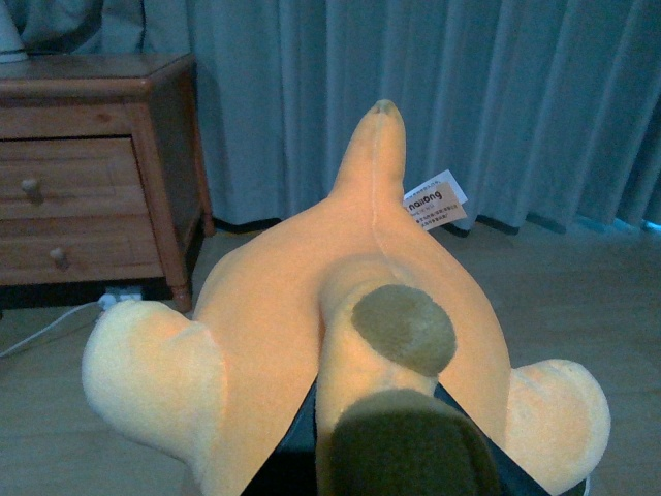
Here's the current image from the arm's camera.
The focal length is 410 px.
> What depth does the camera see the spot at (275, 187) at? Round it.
47 inches
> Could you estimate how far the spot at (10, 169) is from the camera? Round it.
28 inches
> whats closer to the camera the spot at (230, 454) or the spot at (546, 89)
the spot at (230, 454)
